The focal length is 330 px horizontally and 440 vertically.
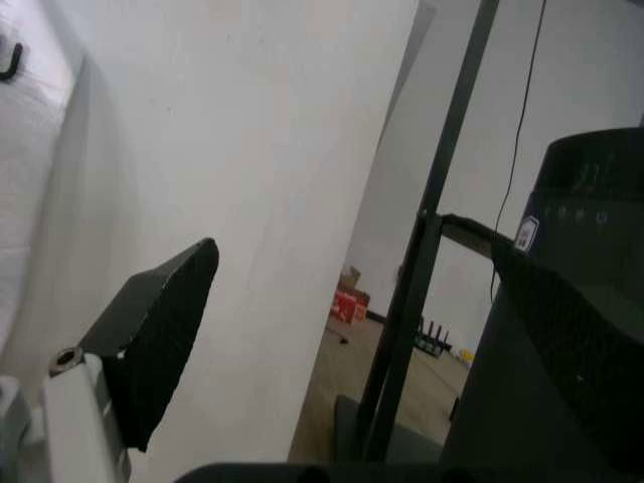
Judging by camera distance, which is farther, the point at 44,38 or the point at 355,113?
the point at 355,113

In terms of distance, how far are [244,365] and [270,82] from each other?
0.283 m

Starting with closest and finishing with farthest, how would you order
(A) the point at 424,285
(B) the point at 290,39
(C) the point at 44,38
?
(C) the point at 44,38 → (B) the point at 290,39 → (A) the point at 424,285

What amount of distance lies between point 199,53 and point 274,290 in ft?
0.783

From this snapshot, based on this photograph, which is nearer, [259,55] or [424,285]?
[259,55]

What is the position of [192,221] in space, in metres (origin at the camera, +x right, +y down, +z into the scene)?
(-0.158, -0.020, 0.404)

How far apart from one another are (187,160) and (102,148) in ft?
0.302

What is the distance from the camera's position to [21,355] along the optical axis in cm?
36.3

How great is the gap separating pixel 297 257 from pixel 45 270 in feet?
0.957

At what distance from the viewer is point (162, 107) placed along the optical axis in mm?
380

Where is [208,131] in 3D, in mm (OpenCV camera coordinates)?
(-136, -103, 397)

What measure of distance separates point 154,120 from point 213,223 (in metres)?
0.113

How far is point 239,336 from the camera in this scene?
0.437m

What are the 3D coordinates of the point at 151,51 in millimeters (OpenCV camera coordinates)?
(-193, -165, 370)

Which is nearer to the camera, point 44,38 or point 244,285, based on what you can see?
point 44,38

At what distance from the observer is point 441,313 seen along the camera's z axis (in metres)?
2.542

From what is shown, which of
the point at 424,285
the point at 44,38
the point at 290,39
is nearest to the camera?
the point at 44,38

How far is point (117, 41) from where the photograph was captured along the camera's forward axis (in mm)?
359

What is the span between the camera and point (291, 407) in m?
0.471

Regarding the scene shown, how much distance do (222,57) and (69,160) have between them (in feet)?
0.632

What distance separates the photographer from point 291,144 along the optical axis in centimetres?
42.9

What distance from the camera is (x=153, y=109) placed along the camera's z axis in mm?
377

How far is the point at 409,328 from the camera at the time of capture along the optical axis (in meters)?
0.783
